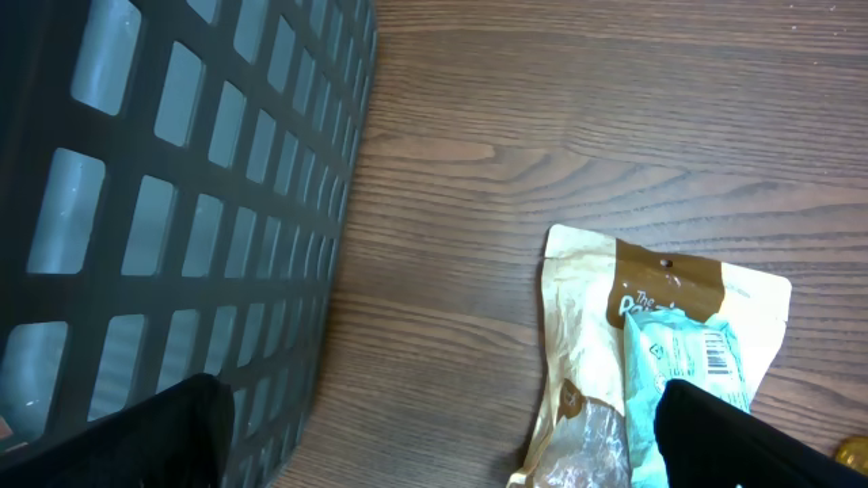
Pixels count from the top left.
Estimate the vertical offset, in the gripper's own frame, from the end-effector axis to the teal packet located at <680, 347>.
down: 88 millimetres
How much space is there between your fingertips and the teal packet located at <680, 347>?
approx. 206 millimetres
